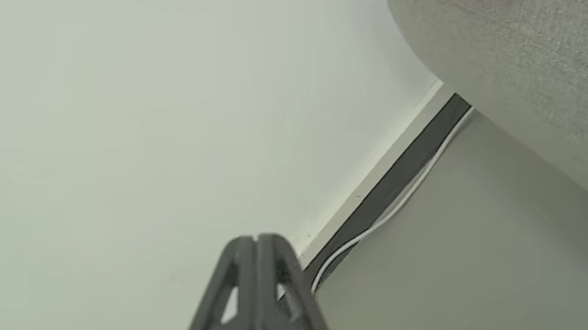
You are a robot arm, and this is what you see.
The estimated depth of point column 400, row 73 from the camera is 662 mm.
In the real scene, point column 400, row 73 and point column 267, row 127 are separated by 166 mm, point to point.
The real-world distance between point column 505, row 0 and point column 126, row 59 is approximately 411 mm.
From where the picture was taken, point column 126, row 59 is about 571 mm away.
The depth of point column 267, row 127 is 655 mm.
Point column 562, row 72 lies at roughly 233 mm from the camera.
The nearer to the camera, of point column 62, row 11 and point column 505, row 0, is point column 505, row 0.
